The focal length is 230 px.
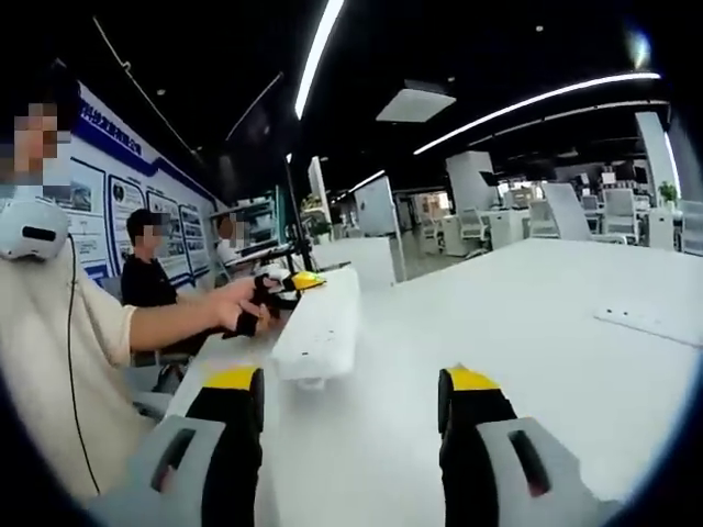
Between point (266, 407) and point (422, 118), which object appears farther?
point (422, 118)

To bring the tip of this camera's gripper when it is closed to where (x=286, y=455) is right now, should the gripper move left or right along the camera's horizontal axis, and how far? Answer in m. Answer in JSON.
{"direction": "left", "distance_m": 0.066}

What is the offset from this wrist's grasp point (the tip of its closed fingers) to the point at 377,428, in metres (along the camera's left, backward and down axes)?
(-0.012, -0.037, 0.085)

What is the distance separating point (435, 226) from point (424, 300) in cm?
439.9

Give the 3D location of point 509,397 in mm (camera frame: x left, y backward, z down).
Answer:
(-144, -148, 120)

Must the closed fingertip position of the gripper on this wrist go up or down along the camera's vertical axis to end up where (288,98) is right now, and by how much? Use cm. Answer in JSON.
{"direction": "up", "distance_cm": 69.7}

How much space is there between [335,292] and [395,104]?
3.256 meters

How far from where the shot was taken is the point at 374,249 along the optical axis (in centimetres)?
201.9

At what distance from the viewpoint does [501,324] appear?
274 mm

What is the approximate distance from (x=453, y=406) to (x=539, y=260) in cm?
63.0

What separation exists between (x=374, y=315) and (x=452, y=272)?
0.288m

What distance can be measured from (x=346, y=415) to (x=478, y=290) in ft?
1.181

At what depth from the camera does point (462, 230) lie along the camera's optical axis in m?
3.503

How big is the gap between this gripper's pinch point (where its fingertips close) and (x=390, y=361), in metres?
0.157

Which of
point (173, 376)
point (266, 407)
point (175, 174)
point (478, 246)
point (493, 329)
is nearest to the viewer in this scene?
point (266, 407)

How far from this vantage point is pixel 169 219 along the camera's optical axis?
90.87 inches

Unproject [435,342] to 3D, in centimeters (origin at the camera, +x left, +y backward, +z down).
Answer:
(-11.4, -28.5, 10.1)

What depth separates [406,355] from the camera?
272mm

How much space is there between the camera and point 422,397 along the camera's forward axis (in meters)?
0.191

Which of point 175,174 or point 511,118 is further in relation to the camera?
point 511,118

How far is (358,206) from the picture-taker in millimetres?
3019

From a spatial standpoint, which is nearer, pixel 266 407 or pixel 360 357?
pixel 266 407

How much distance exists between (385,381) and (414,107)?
11.588 ft

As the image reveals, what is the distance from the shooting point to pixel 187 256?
9.073 feet

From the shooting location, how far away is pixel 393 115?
290.5 cm

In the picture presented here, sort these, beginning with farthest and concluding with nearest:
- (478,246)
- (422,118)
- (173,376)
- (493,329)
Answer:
1. (478,246)
2. (422,118)
3. (173,376)
4. (493,329)

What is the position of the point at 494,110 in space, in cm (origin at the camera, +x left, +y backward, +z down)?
(-258.8, -283.4, -281.1)
